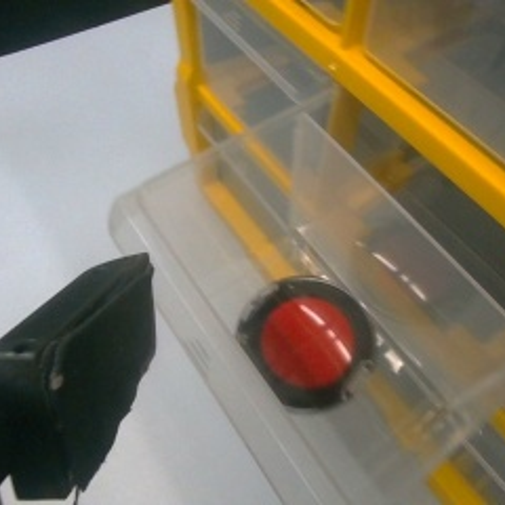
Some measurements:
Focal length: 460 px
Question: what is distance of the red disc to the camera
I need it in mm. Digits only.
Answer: 198

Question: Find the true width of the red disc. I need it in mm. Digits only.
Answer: 40

